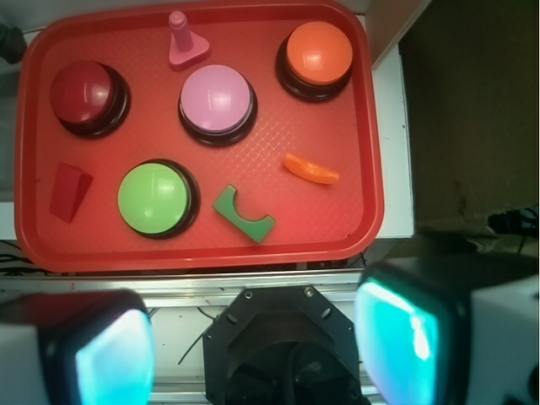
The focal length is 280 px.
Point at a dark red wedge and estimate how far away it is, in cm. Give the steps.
Location: (70, 191)
Edge pixels: (54, 186), (82, 200)
Apparent span = √((82 − 54)² + (200 − 186)²) = 31 px
Physical span ≈ 3.6 cm
Depth = focal length × physical span / apparent span = 280 × 3.6 / 31 = 32.5 cm
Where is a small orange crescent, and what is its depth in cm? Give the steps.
Location: (311, 169)
Edge pixels: (283, 160), (336, 182)
Apparent span = √((336 − 283)² + (182 − 160)²) = 57 px
Physical span ≈ 6.0 cm
Depth = focal length × physical span / apparent span = 280 × 6.0 / 57 = 29.5 cm
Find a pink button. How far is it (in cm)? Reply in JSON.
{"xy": [218, 100], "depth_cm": 28.3}
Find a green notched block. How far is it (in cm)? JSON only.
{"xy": [243, 215], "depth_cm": 30.9}
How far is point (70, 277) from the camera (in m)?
0.309
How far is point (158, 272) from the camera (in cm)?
30.6
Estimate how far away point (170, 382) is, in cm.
29.5
